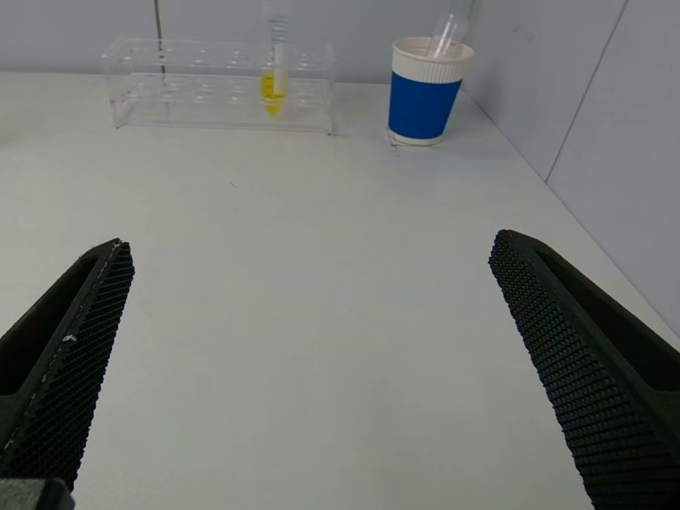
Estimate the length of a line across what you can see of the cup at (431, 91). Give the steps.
Actual size ≈ 6.3 cm
Edges: (391, 89), (456, 93)
Size in the image = √((456 - 391)² + (93 - 89)²) = 65 px
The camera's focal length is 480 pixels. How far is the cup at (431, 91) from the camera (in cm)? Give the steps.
Depth = focal length · actual size / size in the image = 480 · 6.3 / 65 = 46.5 cm
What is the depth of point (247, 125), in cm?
52.3
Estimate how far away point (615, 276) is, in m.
0.343
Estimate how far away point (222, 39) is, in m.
0.635
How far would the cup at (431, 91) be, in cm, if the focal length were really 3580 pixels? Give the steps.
Depth = focal length · actual size / size in the image = 3580 · 6.3 / 65 = 347.0 cm
